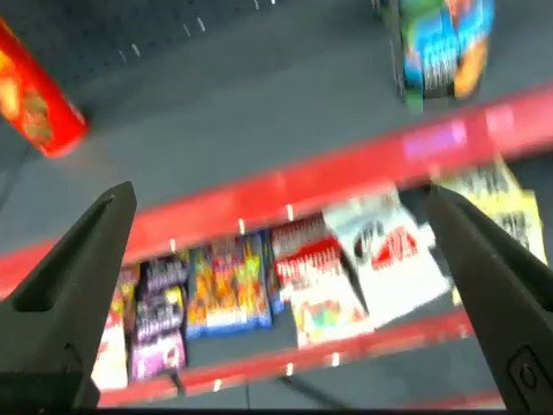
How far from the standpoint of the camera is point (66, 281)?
8.4cm

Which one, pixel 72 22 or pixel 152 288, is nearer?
pixel 72 22

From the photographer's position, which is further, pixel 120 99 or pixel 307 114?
pixel 120 99

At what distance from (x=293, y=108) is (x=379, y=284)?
0.395 m

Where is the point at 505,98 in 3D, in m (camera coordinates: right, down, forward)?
(0.166, -0.079, 0.283)

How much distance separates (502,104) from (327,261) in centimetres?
42.4

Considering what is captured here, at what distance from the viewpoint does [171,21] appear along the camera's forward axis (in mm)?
502

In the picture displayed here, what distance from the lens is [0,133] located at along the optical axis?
20.89 inches

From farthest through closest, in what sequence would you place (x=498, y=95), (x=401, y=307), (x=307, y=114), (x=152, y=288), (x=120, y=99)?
(x=152, y=288) > (x=401, y=307) > (x=120, y=99) > (x=307, y=114) > (x=498, y=95)

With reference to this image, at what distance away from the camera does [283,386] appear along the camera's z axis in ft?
3.297

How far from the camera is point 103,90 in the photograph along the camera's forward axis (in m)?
0.514

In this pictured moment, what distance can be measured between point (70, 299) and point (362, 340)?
621 mm

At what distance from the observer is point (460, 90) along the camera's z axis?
285 millimetres

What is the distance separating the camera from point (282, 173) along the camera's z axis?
12.07 inches

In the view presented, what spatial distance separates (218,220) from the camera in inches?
12.72

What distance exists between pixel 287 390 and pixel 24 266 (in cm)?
82.2

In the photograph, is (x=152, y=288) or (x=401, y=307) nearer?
(x=401, y=307)

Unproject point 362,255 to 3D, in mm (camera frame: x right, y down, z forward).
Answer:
(148, 83, 660)

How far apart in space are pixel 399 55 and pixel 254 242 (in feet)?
1.711

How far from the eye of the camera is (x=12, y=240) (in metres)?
0.356

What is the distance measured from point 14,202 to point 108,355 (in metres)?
0.435

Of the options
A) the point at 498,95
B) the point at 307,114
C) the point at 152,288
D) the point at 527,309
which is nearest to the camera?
the point at 527,309

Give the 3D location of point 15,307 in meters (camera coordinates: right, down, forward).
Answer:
(-0.054, 0.021, 0.074)
